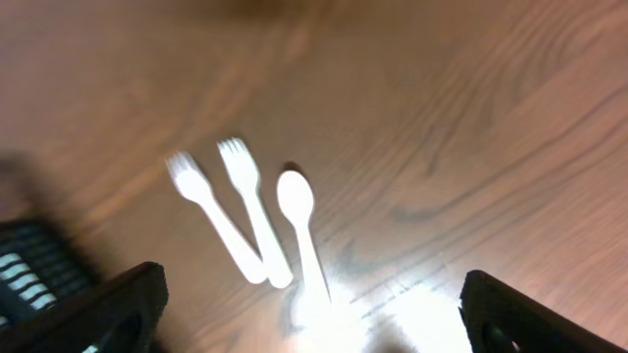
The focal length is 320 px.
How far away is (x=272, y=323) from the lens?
13.52 inches

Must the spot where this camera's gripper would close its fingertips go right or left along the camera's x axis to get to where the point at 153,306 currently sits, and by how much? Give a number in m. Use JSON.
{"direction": "left", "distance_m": 0.045}

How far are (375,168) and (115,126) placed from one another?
0.273 meters

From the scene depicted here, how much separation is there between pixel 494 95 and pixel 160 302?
1.068 ft

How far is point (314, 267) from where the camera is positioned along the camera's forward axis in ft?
1.095

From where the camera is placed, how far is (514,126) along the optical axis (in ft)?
1.003

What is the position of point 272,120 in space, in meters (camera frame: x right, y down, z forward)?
(-0.039, -0.055, 0.321)

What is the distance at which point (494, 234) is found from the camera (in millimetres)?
318

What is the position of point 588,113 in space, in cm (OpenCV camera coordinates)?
(26.4, -5.9, 30.0)

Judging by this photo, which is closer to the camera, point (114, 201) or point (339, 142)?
point (339, 142)

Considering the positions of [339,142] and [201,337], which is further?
[201,337]

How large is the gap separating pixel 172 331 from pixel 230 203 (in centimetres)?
16.2

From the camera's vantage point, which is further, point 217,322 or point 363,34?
point 217,322

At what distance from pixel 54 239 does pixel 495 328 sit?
41.4cm

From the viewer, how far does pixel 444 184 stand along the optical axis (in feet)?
1.038

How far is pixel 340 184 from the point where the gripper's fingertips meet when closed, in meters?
0.232

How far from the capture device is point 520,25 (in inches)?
11.66

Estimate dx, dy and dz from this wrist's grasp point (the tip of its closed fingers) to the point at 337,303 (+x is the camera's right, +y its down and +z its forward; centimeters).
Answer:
(2.8, 10.1, 24.2)

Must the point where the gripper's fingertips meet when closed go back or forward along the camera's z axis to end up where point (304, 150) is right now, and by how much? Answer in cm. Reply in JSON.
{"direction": "forward", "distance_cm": 22.7}

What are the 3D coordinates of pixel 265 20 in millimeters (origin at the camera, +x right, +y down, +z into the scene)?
(-45, -152, 311)

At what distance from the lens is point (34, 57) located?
1.082 ft

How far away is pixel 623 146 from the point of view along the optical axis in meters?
0.301

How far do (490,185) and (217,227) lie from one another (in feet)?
0.921

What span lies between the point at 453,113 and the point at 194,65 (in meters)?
0.261

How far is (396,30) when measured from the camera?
0.304 metres
